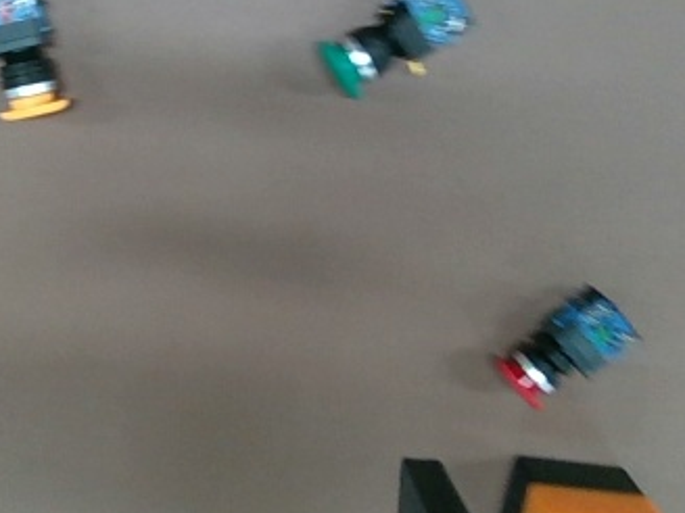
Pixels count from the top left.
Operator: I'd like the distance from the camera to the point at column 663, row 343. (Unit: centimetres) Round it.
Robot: The camera is 56cm from the point at column 663, row 343.
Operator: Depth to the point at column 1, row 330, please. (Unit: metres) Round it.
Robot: 0.50m or so.
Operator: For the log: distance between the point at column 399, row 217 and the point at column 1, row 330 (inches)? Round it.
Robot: approx 10in
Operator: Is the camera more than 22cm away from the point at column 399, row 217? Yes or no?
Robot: yes
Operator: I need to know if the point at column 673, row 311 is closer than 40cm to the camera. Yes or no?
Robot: no
